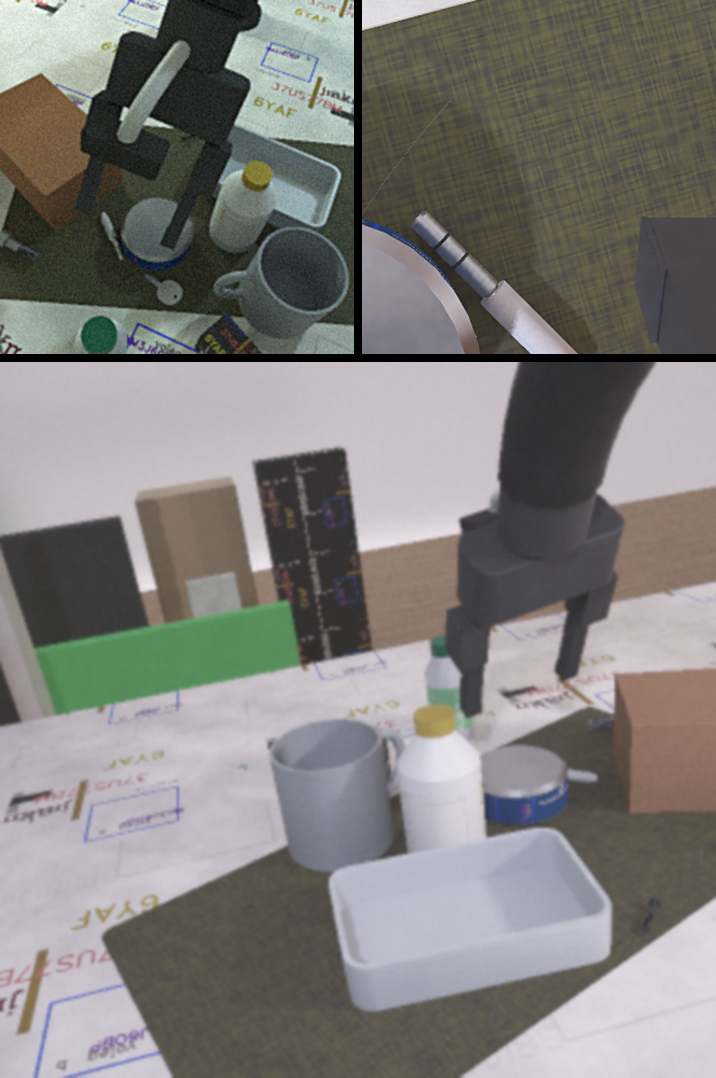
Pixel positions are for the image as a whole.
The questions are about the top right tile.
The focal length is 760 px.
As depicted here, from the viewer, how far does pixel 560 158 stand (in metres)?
0.223

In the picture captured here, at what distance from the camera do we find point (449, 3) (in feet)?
0.717

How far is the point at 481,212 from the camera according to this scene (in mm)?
219

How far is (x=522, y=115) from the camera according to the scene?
22.1 centimetres

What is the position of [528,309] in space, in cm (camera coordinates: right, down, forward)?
(-0.3, 3.7, 21.3)

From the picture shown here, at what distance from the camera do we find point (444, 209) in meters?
0.217

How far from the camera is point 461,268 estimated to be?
210mm

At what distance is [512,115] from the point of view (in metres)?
0.221

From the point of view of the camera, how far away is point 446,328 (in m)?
0.181

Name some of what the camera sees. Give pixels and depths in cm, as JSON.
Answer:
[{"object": "plug", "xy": [506, 306], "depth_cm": 21.0}]

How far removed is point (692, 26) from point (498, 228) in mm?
84

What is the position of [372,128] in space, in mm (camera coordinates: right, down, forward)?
(-47, -14, 213)

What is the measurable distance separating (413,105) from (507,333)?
2.80 inches
